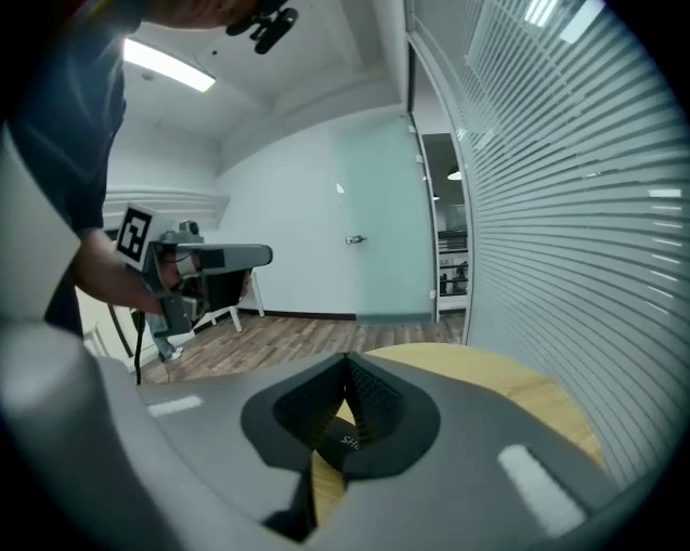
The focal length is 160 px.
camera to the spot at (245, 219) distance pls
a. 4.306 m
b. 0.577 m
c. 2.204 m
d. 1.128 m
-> c.
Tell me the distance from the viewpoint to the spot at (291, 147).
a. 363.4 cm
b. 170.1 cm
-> b.
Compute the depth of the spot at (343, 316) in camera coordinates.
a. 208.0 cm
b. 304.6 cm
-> a.
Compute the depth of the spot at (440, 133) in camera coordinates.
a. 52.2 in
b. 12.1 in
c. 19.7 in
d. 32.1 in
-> a.
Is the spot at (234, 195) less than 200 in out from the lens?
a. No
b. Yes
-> b.
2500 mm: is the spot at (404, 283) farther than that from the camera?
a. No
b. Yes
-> a.
